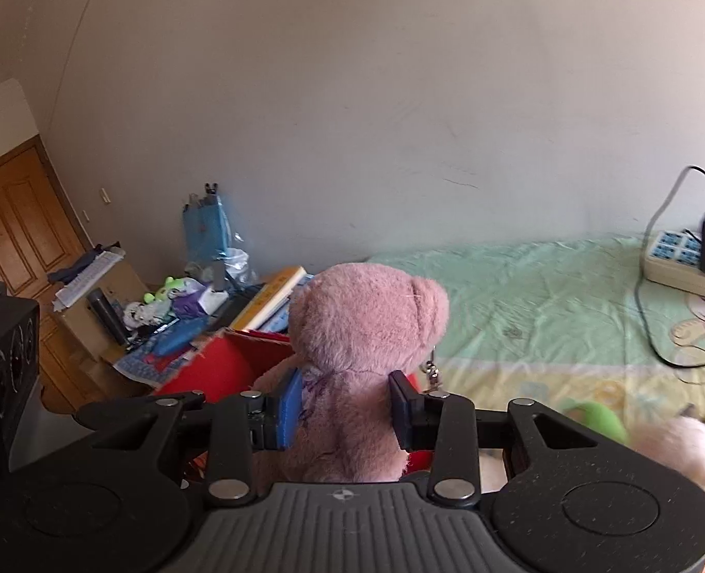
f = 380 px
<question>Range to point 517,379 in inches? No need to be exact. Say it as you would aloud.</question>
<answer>sixteen inches</answer>
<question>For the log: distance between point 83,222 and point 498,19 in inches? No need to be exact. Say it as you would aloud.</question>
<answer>one hundred three inches</answer>
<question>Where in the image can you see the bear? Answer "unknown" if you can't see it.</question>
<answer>364,320</answer>
